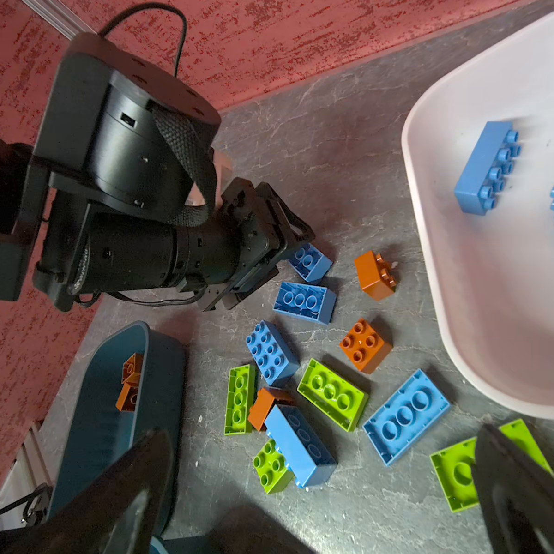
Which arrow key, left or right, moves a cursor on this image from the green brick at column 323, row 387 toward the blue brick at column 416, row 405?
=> right
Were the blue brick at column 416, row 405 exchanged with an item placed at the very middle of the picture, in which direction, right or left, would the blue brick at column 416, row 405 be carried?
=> left
